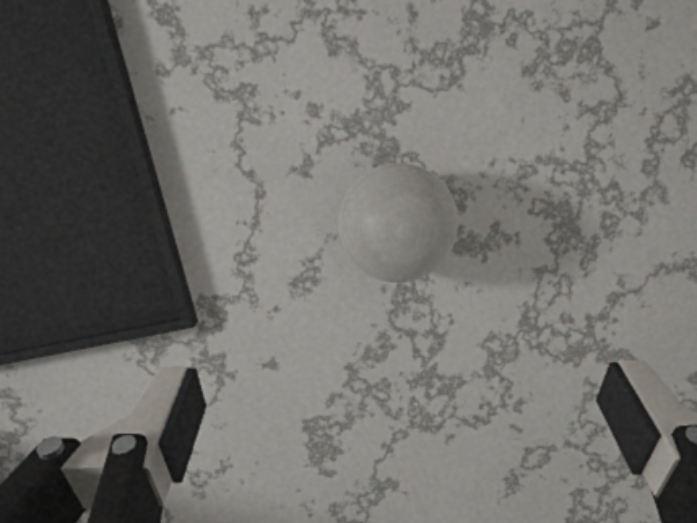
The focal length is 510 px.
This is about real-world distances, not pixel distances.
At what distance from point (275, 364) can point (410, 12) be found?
0.191m

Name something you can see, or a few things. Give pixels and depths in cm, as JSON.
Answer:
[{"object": "ball", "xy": [398, 223], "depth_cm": 20.8}]

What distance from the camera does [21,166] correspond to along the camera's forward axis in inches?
10.01

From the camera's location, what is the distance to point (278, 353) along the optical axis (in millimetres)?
276

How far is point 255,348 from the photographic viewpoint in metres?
0.275

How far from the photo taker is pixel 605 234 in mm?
266

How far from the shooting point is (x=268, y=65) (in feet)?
0.819

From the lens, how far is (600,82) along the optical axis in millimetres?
252

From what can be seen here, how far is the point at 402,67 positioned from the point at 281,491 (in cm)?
24.1

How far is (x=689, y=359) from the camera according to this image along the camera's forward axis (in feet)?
0.916

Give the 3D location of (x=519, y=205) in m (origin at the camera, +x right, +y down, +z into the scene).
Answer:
(0.090, -0.029, 0.263)

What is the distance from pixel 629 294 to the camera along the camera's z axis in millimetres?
272

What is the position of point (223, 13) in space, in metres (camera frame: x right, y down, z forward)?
(-0.058, -0.115, 0.246)
